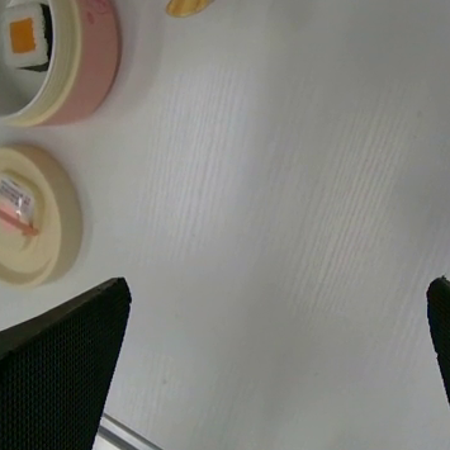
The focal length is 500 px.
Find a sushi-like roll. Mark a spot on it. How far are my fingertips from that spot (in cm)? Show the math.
Where the fingertips would meet: pixel (275, 287), depth ≈ 14.9 cm
Sushi-like roll: pixel (27, 31), depth ≈ 32.8 cm
Forward = object depth - fingertip depth = 32.8 - 14.9 = 17.9 cm
Right of the fingertips ≈ -17.0 cm
Down from the fingertips ≈ -14.6 cm
Straight-line distance = √(forward² + right² + down²) = √(17.9² + (-17.0)² + (-14.6)²) = 28.7 cm
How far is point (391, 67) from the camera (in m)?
0.277
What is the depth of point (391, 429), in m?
0.313
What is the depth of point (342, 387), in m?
0.321
